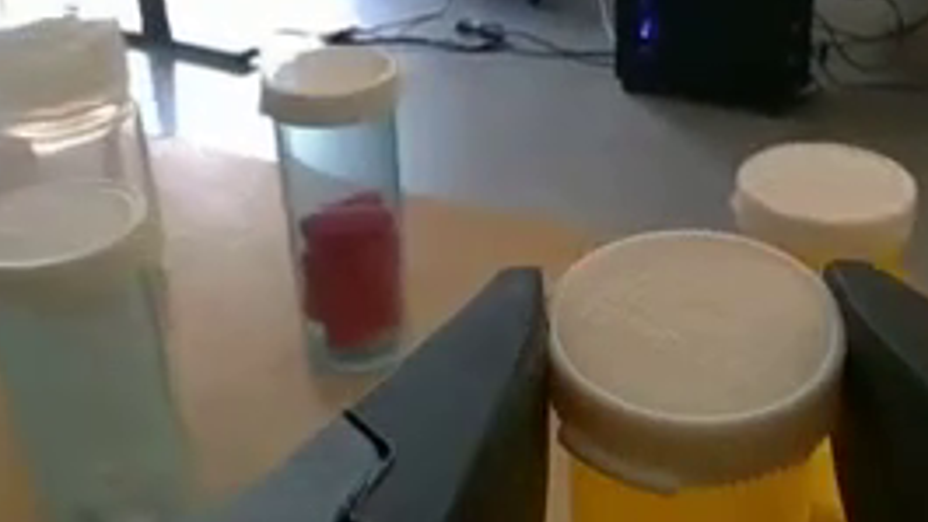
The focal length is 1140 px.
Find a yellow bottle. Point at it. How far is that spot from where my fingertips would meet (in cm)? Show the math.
Where the fingertips would meet: pixel (700, 308), depth ≈ 10.9 cm
Yellow bottle: pixel (695, 320), depth ≈ 10.0 cm
Ahead = object depth − fingertip depth = 10.0 − 10.9 = -0.9 cm
Right of the fingertips ≈ -0.1 cm
Down from the fingertips ≈ 0.0 cm
Straight-line distance = √(ahead² + right² + down²) = √((-0.9)² + (-0.1)² + 0.0²) = 0.9 cm
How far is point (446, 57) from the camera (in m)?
3.154
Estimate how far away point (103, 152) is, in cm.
25.0
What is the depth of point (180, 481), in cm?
18.2
